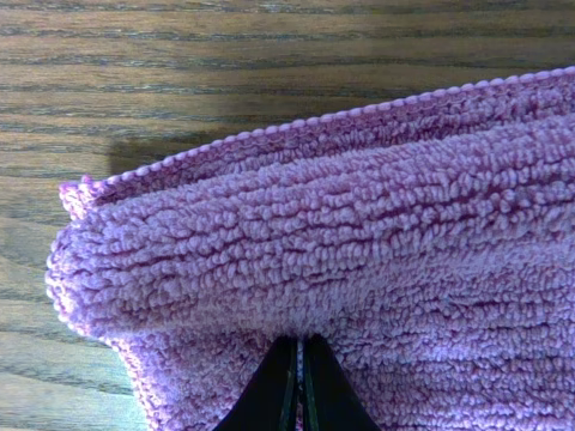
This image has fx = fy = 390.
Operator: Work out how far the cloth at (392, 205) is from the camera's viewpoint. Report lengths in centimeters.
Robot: The cloth at (392, 205) has a depth from the camera of 7 centimeters.
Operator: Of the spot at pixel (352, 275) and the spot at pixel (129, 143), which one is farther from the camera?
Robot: For the spot at pixel (129, 143) versus the spot at pixel (352, 275), the deeper object is the spot at pixel (129, 143).
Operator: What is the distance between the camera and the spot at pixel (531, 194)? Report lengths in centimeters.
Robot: From the lens, the spot at pixel (531, 194) is about 6 centimeters away.
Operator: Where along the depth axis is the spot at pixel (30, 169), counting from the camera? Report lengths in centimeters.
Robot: The estimated depth of the spot at pixel (30, 169) from the camera is 10 centimeters.
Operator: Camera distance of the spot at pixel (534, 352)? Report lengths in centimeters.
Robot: The spot at pixel (534, 352) lies at roughly 8 centimeters from the camera.
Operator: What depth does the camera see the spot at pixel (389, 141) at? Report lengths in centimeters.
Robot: The spot at pixel (389, 141) is at a depth of 8 centimeters.
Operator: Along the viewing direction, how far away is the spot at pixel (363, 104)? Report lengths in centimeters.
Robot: The range from the camera to the spot at pixel (363, 104) is 8 centimeters.
